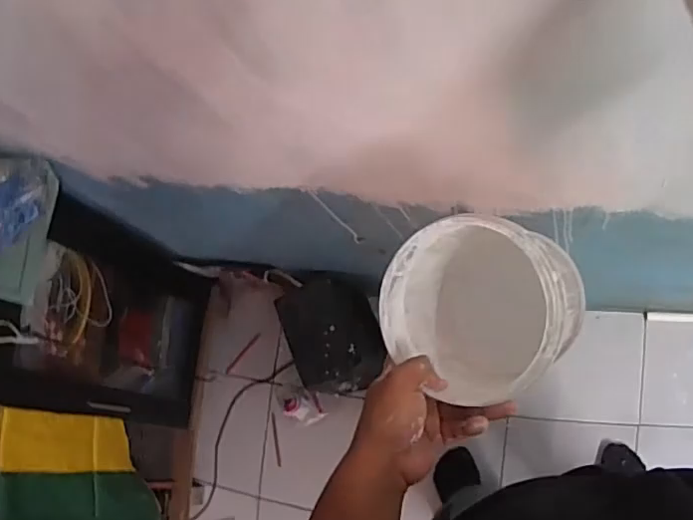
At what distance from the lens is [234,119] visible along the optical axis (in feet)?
2.23

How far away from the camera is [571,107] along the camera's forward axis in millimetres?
527

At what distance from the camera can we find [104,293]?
1.20 m

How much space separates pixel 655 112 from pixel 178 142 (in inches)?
22.80

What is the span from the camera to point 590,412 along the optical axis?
1230mm

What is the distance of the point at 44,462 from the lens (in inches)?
38.53

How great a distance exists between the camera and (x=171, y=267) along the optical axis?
1.45 m

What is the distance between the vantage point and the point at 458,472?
1285mm

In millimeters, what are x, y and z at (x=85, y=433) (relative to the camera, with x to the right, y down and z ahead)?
(-516, 324, 1070)

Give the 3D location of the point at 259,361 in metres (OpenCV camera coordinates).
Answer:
(-0.223, 0.249, 1.516)

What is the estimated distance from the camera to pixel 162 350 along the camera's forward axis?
1440 mm

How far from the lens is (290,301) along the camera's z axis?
4.321 ft

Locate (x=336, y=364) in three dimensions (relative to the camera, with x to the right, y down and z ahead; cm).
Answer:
(-2.4, 20.9, 123.1)
